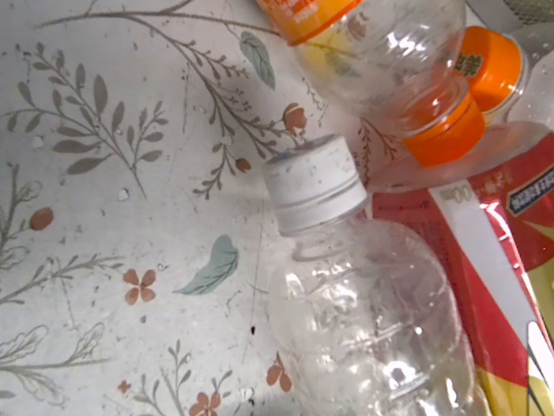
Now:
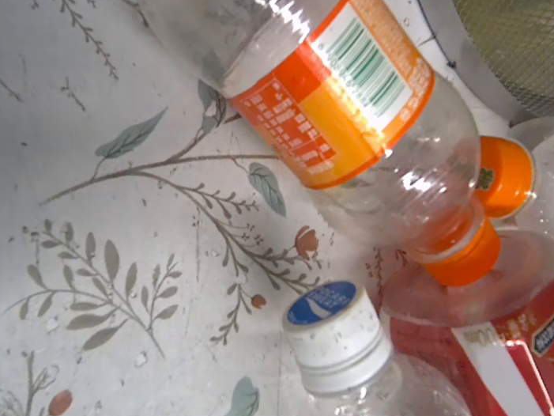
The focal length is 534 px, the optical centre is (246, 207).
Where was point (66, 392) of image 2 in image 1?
[48, 210]
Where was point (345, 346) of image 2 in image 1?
[320, 180]
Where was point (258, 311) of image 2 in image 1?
[242, 174]
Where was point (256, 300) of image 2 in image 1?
[241, 163]
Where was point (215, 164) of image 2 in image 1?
[207, 25]
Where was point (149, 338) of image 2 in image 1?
[132, 176]
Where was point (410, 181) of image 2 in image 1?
[395, 39]
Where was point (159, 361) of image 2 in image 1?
[140, 200]
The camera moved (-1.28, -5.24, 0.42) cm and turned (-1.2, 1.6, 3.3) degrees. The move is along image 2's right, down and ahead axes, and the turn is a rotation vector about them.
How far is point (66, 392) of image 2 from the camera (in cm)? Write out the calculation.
Same point in image 1: (48, 210)
Lens distortion: small, but non-square pixels can throw off triangulation
Depth ≈ 16.5 cm
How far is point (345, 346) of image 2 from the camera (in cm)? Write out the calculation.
Same point in image 1: (320, 180)
Lens distortion: small, but non-square pixels can throw off triangulation
Depth ≈ 16.4 cm
